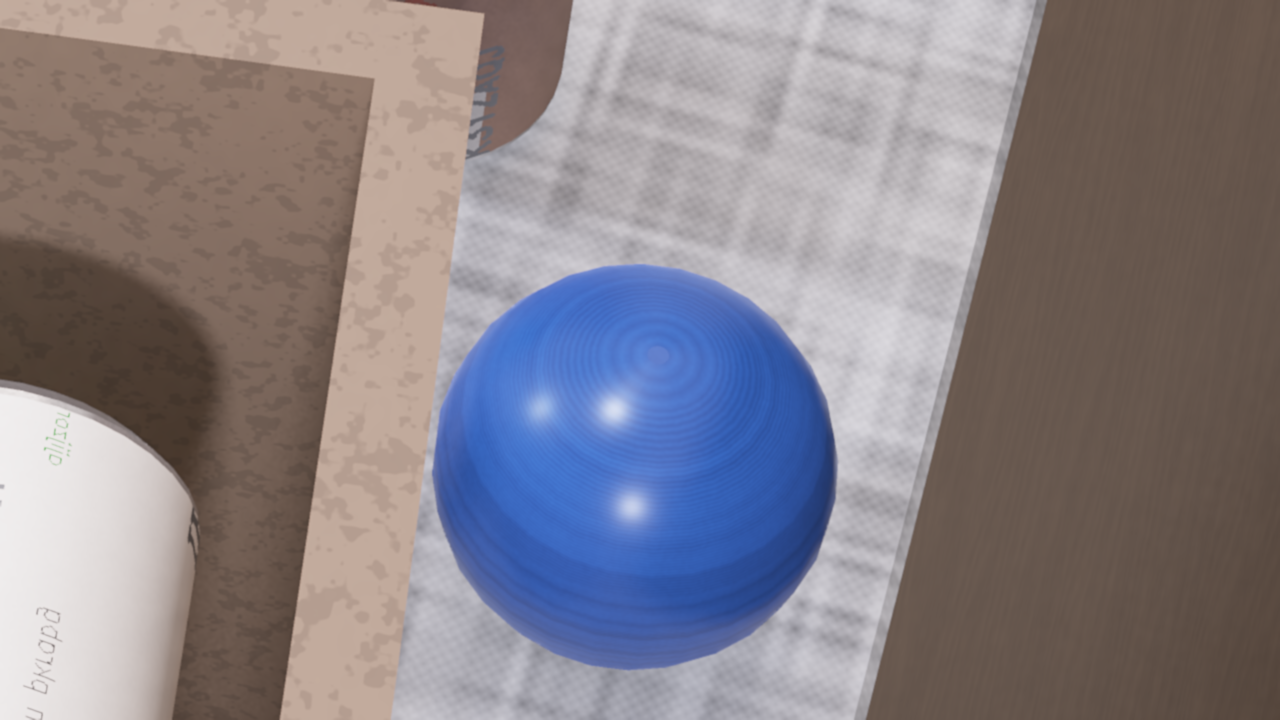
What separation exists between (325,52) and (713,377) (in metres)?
0.18

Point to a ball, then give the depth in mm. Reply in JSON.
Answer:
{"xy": [635, 467], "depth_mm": 727}

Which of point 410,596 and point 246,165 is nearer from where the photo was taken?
point 246,165

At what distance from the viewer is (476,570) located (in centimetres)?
74.7

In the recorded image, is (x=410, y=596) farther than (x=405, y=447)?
Yes

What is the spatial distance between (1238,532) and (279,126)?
1.19 m

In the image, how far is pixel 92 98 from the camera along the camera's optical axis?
57.4 cm

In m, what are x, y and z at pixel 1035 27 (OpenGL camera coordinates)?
(0.074, 0.062, -0.865)

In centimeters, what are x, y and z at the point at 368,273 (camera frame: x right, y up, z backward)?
(-3.2, 1.0, -54.9)

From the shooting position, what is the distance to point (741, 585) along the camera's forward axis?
0.74 m

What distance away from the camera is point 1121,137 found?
1826 millimetres

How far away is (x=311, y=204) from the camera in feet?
1.93

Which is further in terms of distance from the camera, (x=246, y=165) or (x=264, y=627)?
(x=264, y=627)

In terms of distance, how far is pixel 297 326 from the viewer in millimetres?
612

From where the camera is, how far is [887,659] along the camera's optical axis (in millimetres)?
1682

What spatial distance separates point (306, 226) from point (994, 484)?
1.15m

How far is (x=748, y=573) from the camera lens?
2.420ft

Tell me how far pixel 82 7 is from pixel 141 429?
3.44 inches
